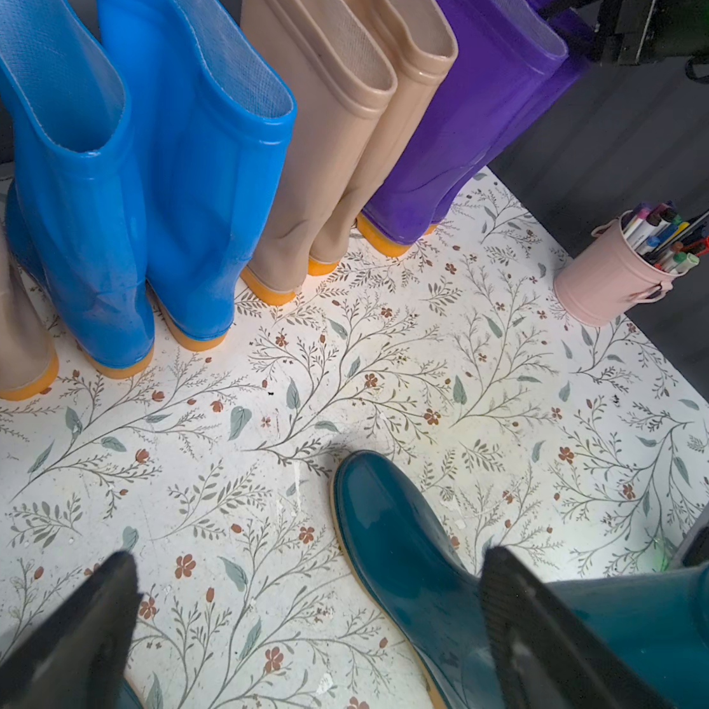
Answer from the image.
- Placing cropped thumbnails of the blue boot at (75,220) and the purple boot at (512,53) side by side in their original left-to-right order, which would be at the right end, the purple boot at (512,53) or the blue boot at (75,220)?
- the purple boot
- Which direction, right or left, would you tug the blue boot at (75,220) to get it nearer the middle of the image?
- right
